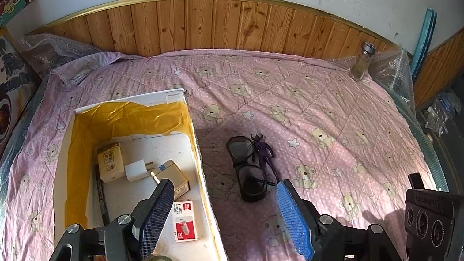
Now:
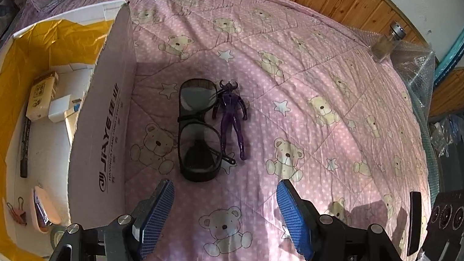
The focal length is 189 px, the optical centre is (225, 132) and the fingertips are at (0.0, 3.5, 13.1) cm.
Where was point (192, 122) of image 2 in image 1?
[244, 166]
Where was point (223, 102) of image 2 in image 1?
[257, 149]
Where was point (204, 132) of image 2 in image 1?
[250, 170]
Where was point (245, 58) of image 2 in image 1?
[261, 114]
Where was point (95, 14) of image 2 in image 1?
[158, 99]
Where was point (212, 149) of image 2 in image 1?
[259, 180]
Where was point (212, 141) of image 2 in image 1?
[256, 175]
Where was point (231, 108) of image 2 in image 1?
[263, 151]
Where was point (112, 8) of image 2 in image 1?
[173, 94]
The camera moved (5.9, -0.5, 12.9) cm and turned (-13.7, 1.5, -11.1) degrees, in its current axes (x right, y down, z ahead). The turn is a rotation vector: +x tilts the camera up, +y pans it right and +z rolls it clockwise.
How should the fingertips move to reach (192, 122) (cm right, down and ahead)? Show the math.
Same point in image 1: (244, 166)
Lens distortion: small
With the camera's turn undone = (244, 166) rotated by (13.7, -1.5, 11.1) degrees = (236, 123)
Shift in x = 236 - 192 = 44 px
Pixels from centre = 236 - 225 = 11 px
Depth = (focal length * move right - pixels from centre * move ahead) / shift = (189 * 5.9 - 11 * 12.9) / 44 = (1115.1 - 141.9) / 44 = 973.2 / 44 = 22.1 cm
Right of the camera = (x - centre x) * depth / focal length = (192 - 225) * 22.1 / 189 = -3.9 cm
Down from the camera = (y - centre y) * depth / focal length = (122 - 132) * 22.1 / 189 = -1.2 cm
Offset = (right, down, depth) - fingertips = (-3.9, -1.2, 22.1) - (0.0, 3.5, 13.1) = (-3.9, -4.7, 9.0) cm
Between the fingers? no
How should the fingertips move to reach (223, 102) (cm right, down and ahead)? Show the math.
Same point in image 1: (257, 149)
Lens distortion: small
With the camera's turn undone = (257, 149) rotated by (13.7, -1.5, 11.1) degrees = (253, 109)
Shift in x = 253 - 223 = 30 px
Pixels from centre = 253 - 225 = 28 px
Depth = (focal length * move right - pixels from centre * move ahead) / shift = (189 * 5.9 - 28 * 12.9) / 30 = (1115.1 - 361.2) / 30 = 753.9 / 30 = 25.1 cm
Right of the camera = (x - centre x) * depth / focal length = (223 - 225) * 25.1 / 189 = -0.3 cm
Down from the camera = (y - centre y) * depth / focal length = (102 - 132) * 25.1 / 189 = -4.0 cm
Offset = (right, down, depth) - fingertips = (-0.3, -4.0, 25.1) - (0.0, 3.5, 13.1) = (-0.3, -7.5, 12.0) cm
Between the fingers? no
